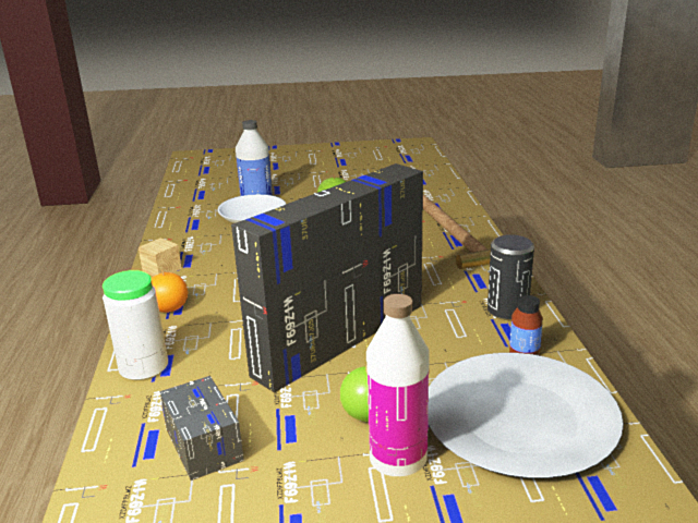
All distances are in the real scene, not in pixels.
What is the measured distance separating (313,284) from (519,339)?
0.302 metres

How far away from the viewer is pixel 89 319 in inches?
96.62

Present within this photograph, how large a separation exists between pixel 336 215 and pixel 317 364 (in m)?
0.219

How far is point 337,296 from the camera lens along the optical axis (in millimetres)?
1007

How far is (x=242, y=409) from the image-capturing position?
0.947 m

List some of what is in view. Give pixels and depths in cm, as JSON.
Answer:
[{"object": "bottle", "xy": [398, 392], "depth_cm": 77.1}, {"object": "jar", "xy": [135, 325], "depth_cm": 97.1}, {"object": "can", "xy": [509, 274], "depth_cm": 107.6}, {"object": "bowl", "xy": [248, 206], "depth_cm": 154.6}]

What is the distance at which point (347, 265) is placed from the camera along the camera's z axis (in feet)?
3.287

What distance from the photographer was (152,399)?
97.5 centimetres

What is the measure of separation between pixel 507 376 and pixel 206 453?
410 millimetres

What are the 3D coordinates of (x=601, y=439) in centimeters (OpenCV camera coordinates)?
(30.2, 21.3, 84.3)

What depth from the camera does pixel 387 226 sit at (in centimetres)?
103.9

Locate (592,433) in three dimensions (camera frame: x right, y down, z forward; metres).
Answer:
(0.296, 0.209, 0.859)

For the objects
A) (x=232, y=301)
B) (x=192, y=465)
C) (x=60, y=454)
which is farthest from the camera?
(x=60, y=454)

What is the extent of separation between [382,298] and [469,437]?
28.5 cm

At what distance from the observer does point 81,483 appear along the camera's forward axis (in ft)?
2.755

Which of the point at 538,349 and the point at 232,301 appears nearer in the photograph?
the point at 538,349

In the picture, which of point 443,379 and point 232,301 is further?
point 232,301

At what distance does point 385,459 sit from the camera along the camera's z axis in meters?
0.818
